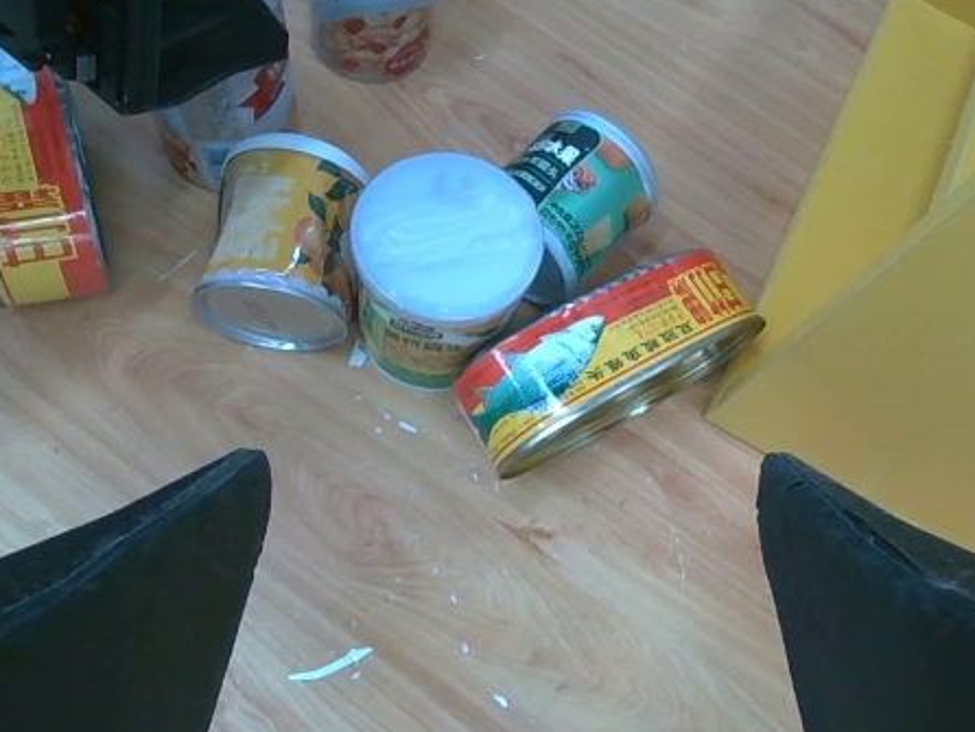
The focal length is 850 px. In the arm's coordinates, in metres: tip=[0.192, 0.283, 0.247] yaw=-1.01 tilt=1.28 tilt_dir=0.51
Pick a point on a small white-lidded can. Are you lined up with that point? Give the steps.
Small white-lidded can: at (449, 232)
Where the gripper would land if lowered straight down: (425, 627)
Gap right in the picture ~ -0.005 m, ignoring height (the point only appears right of the landing spot because of the viewpoint)
Gap up in the picture ~ 0.137 m
Picture right, in the arm's axes = (cos(yaw), sin(yaw)) = (cos(-1.01), sin(-1.01)) = (0.532, -0.847)
Picture up, in the arm's axes = (-sin(yaw), cos(yaw)) = (0.847, 0.532)
Move = gap right * picture right + gap up * picture up = -0.005 * (0.532, -0.847) + 0.137 * (0.847, 0.532) = (0.113, 0.077) m
New position = tip + move = (0.192, 0.283) + (0.113, 0.077) = (0.305, 0.360) m
Length of the move = sqrt(0.113**2 + 0.077**2) = 0.137 m
Lined up (within 0.02 m)? 0.137 >= 0.02, so no
